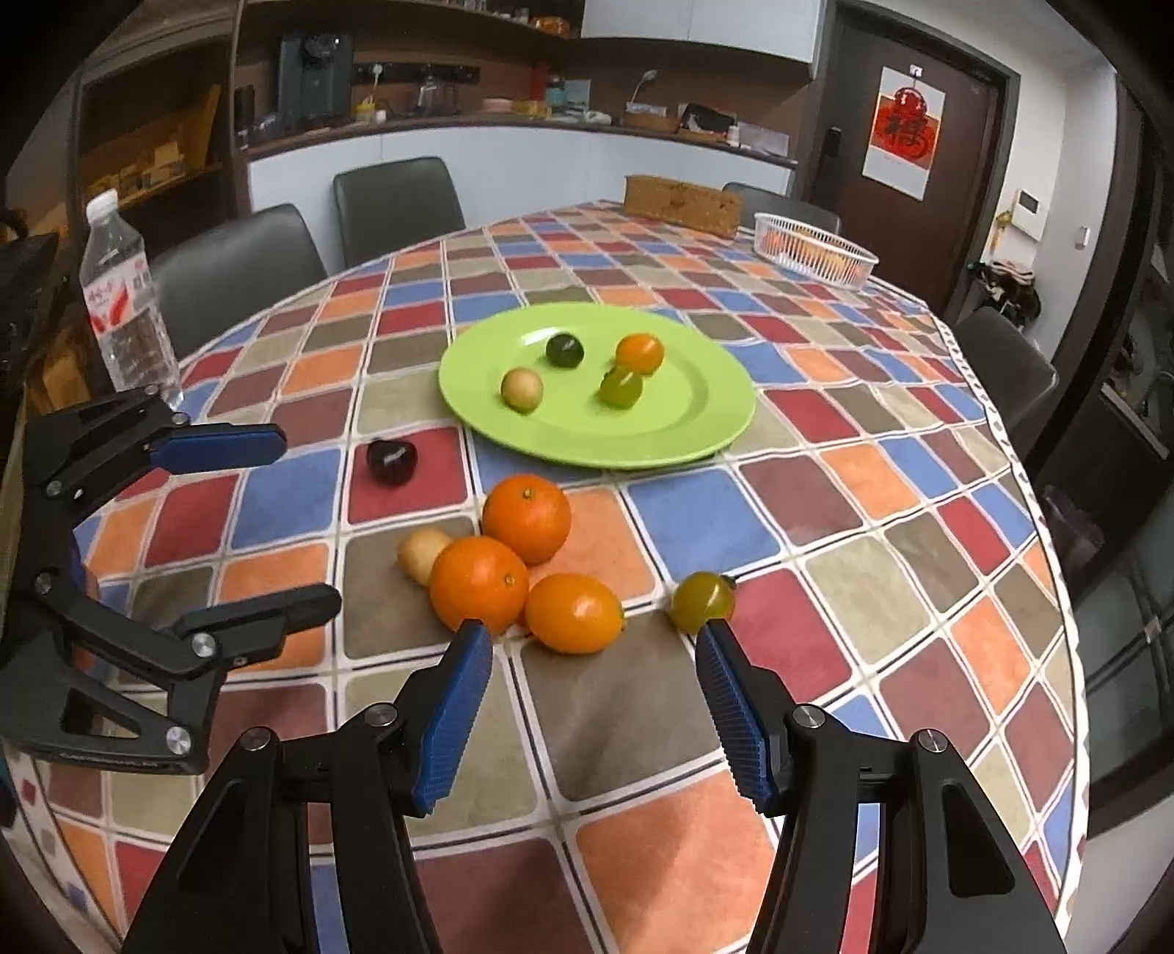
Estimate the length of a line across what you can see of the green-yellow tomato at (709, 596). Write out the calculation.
Actual size ≈ 3.1 cm
Endpoints: (668, 617), (734, 584)
Apparent size = √((734 − 668)² + (617 − 584)²) = 74 px
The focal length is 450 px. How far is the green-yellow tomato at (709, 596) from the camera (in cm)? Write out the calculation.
Depth = focal length × actual size ÷ apparent size = 450 × 3.1 ÷ 74 = 18.9 cm
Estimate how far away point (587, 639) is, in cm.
16.3
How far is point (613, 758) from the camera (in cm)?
14.9
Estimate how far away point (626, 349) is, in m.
0.313
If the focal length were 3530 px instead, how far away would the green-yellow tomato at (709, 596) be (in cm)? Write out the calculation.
Depth = focal length × actual size ÷ apparent size = 3530 × 3.1 ÷ 74 = 147.9 cm
